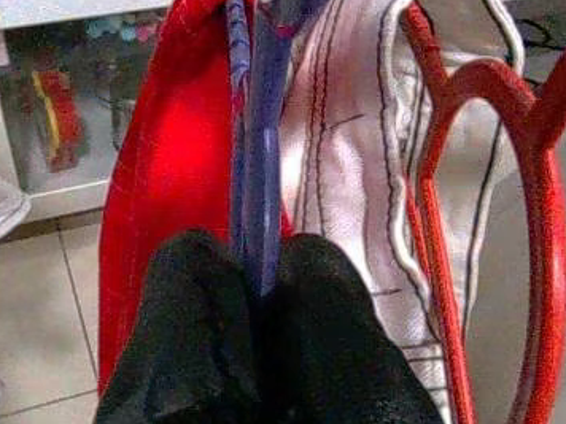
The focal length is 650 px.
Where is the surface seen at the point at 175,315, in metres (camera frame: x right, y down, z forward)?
(-0.012, 0.011, 0.068)

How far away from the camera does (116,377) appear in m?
0.06

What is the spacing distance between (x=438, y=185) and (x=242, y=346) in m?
0.13

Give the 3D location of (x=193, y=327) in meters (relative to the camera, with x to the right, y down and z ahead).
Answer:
(-0.009, 0.012, 0.066)

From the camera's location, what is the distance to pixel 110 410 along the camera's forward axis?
0.06 m

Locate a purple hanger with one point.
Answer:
(261, 83)

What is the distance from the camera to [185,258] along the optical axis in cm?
7.7

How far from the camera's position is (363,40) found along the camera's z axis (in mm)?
168

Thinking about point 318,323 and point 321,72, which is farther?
point 321,72

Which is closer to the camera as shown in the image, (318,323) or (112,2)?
(318,323)

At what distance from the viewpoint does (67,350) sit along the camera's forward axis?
3.094 ft

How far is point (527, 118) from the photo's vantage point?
138mm

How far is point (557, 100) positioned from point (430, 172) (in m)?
0.05

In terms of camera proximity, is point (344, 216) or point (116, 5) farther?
point (116, 5)

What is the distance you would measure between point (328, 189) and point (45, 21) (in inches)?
27.25

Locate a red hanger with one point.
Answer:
(531, 240)

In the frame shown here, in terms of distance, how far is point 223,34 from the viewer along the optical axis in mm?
149

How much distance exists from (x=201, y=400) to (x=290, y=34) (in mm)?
38

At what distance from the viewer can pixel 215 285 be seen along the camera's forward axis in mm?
74
